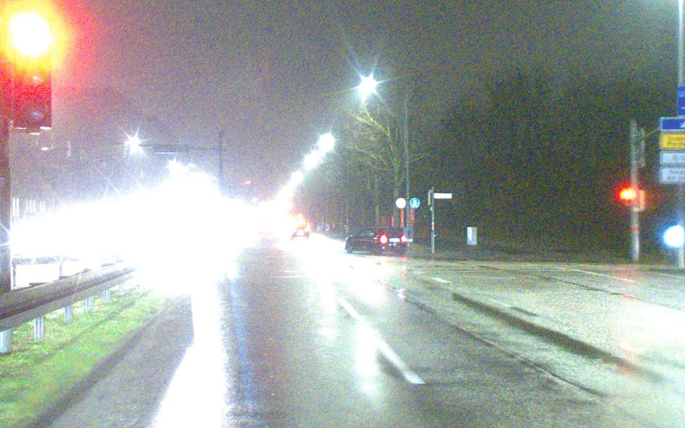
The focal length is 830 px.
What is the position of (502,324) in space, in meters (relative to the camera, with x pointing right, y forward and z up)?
(2.54, 13.32, -1.68)

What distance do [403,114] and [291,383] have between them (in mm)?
49601

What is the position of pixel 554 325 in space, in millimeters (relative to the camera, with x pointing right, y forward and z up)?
(3333, 13198, -1682)

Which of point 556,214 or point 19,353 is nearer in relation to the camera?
point 19,353

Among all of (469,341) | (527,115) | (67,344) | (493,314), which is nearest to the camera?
(67,344)

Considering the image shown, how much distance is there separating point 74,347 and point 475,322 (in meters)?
6.92

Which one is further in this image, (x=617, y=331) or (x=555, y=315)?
(x=555, y=315)

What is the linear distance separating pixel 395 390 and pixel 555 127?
165ft

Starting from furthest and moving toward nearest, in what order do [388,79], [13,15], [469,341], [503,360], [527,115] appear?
[527,115] > [388,79] > [469,341] > [503,360] > [13,15]

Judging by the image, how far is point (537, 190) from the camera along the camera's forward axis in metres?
64.6

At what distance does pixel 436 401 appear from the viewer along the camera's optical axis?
741 centimetres

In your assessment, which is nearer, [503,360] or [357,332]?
[503,360]

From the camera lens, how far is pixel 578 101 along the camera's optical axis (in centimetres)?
5644

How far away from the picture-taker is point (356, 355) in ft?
33.1

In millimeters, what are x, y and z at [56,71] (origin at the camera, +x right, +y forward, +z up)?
(-3029, 8616, 1439)

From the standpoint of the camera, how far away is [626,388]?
8.18 metres

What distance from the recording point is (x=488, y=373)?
898cm

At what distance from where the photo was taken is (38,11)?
339 inches

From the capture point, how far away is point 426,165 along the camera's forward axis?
53185 millimetres

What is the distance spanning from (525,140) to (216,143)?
36.3 meters

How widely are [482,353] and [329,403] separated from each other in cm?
365

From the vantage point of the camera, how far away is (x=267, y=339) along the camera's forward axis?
1128 cm

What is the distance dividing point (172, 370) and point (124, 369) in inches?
21.0
